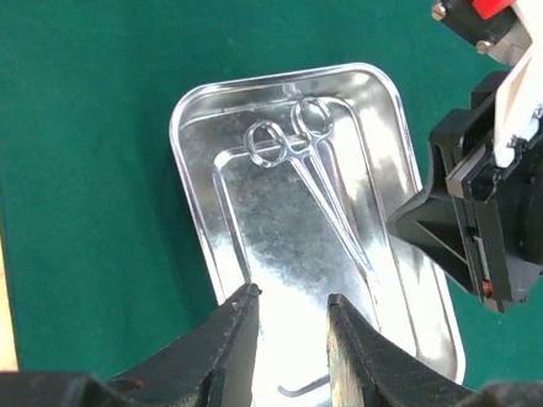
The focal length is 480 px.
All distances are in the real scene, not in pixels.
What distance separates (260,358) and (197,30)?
220 millimetres

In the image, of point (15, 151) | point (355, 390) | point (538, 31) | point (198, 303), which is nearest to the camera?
point (355, 390)

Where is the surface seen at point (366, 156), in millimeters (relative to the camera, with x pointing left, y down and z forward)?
(-72, -35, 365)

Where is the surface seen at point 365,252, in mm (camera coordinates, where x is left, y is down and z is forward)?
(-70, 37, 356)

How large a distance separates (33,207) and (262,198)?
0.455 feet

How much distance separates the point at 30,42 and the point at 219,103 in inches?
4.39

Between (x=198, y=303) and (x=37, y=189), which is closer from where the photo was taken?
(x=37, y=189)

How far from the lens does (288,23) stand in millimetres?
352

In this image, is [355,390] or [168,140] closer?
[355,390]

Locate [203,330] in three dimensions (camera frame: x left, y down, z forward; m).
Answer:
(0.015, 0.028, 0.105)

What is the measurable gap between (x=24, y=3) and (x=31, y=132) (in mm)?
74

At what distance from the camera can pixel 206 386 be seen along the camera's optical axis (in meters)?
0.073

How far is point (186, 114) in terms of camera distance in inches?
11.38

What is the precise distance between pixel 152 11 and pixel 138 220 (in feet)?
0.434

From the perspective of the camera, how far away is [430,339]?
1.163 feet

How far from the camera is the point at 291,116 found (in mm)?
343

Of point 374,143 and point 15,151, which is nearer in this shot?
point 15,151

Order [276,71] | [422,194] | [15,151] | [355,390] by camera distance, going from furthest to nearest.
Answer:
1. [276,71]
2. [15,151]
3. [422,194]
4. [355,390]

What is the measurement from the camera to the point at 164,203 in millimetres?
303

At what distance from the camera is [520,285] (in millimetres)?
210

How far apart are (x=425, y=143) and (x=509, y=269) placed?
0.204 metres

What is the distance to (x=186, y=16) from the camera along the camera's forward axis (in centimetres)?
32.3

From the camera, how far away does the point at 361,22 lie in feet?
1.237
